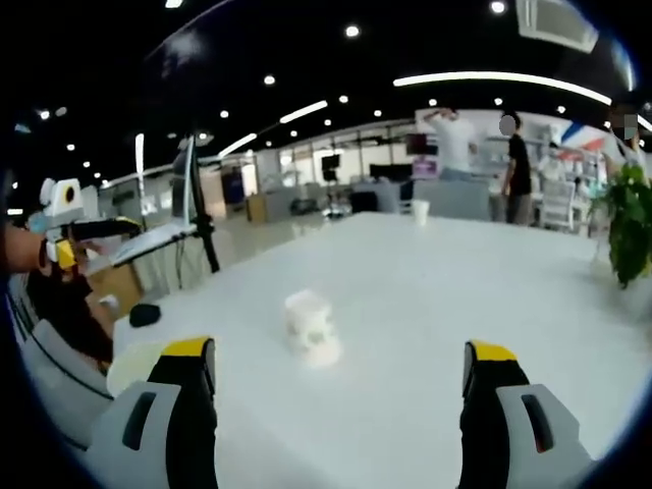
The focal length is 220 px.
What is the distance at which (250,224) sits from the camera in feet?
16.390

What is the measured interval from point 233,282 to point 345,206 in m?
4.652

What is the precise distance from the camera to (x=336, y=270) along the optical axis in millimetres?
518

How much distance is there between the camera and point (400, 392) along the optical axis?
0.190 metres

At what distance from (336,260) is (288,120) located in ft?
17.430

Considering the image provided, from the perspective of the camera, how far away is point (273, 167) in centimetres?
526.8

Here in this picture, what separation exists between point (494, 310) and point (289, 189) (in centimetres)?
512.8

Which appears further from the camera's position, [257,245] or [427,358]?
[257,245]

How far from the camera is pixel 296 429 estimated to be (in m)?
0.157

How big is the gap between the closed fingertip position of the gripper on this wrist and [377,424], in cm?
12.5

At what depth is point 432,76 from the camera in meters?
2.326

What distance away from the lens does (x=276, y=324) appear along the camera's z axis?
0.335m

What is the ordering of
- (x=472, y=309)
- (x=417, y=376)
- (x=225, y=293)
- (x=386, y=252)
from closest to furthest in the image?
(x=417, y=376) → (x=472, y=309) → (x=225, y=293) → (x=386, y=252)

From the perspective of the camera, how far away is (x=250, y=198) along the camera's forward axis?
4.745m

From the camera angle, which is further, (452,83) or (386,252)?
(452,83)

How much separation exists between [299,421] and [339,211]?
4834mm

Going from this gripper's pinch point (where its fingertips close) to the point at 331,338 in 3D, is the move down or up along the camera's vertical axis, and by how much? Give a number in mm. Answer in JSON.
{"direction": "down", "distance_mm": 57}

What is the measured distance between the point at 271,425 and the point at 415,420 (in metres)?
0.146

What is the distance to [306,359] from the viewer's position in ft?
0.827

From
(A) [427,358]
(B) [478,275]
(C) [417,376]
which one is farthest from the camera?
(B) [478,275]

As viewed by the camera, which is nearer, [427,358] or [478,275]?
[427,358]

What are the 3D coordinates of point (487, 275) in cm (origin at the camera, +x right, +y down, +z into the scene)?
(33.4, 6.2, 39.2)

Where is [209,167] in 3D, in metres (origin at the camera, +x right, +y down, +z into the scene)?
(-3.339, -2.104, 4.678)

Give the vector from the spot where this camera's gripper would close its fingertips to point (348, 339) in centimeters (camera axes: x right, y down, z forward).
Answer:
(0.6, 7.5, 15.9)

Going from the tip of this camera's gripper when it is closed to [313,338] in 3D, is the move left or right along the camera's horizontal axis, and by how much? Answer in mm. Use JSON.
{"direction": "left", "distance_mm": 39}

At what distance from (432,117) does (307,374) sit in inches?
98.28

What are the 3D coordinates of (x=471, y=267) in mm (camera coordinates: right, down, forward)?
(319, 47, 440)
